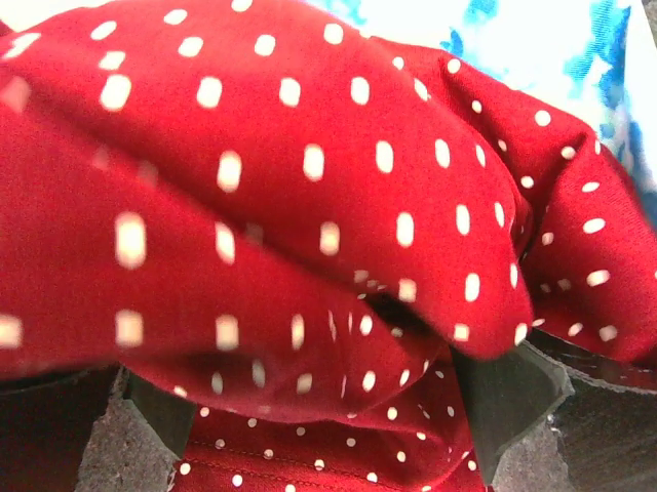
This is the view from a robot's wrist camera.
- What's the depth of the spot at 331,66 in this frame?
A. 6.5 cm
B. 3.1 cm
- A. 6.5 cm
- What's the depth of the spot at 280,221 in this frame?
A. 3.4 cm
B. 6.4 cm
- B. 6.4 cm
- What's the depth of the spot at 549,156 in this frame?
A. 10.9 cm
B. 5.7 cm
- A. 10.9 cm
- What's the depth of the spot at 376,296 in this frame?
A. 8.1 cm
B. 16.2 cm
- A. 8.1 cm
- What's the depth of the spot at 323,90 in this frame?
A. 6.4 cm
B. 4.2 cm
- A. 6.4 cm
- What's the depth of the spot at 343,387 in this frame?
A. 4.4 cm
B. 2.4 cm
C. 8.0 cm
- C. 8.0 cm
